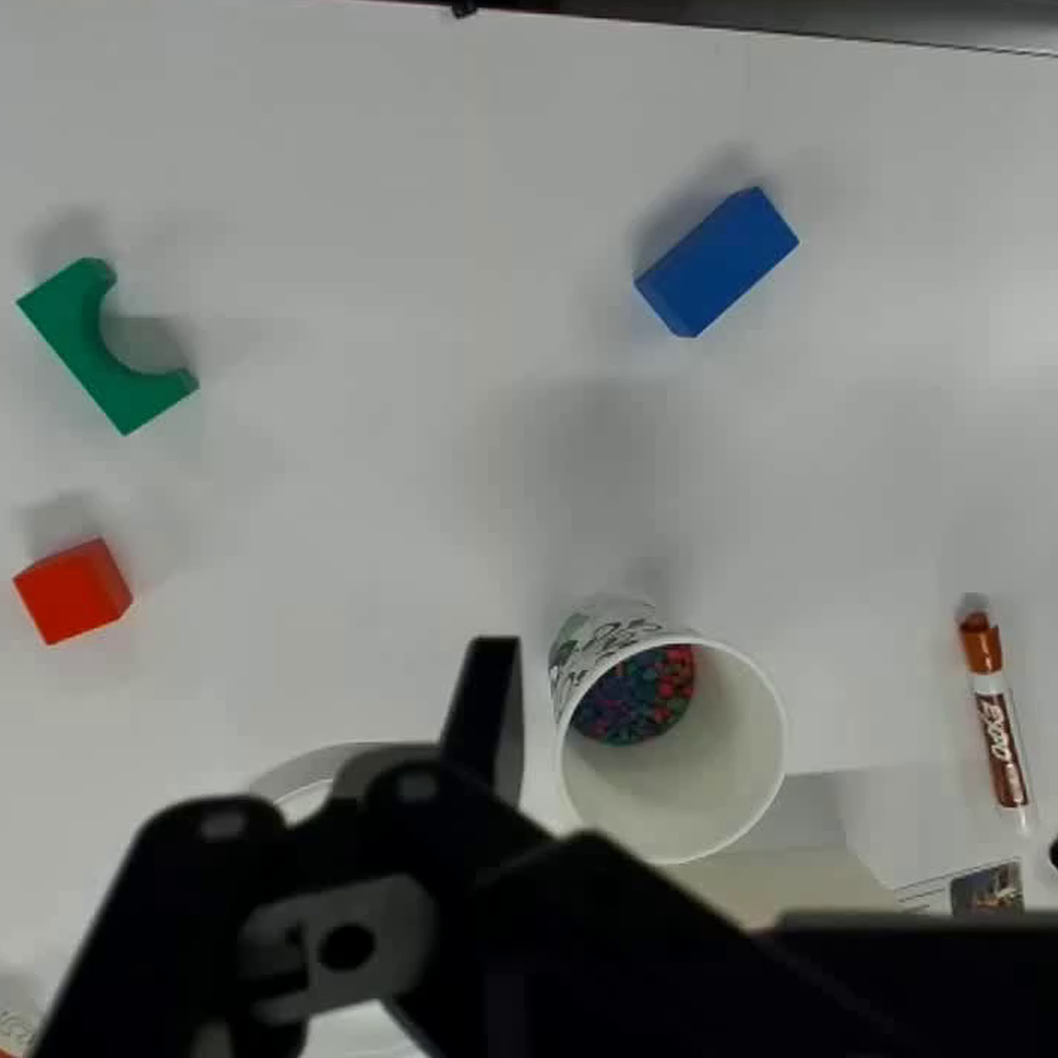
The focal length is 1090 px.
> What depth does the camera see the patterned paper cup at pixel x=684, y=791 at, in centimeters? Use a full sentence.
From where the picture was taken, the patterned paper cup at pixel x=684, y=791 is about 44.7 centimeters away.
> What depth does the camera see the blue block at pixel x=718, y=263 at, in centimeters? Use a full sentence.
From where the picture was taken, the blue block at pixel x=718, y=263 is about 44.1 centimeters away.
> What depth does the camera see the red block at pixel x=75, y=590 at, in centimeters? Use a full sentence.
From where the picture was taken, the red block at pixel x=75, y=590 is about 43.3 centimeters away.
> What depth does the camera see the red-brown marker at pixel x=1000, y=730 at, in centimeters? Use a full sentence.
From where the picture was taken, the red-brown marker at pixel x=1000, y=730 is about 54.4 centimeters away.
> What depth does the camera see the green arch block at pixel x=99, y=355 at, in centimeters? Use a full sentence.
From where the picture was taken, the green arch block at pixel x=99, y=355 is about 42.0 centimeters away.
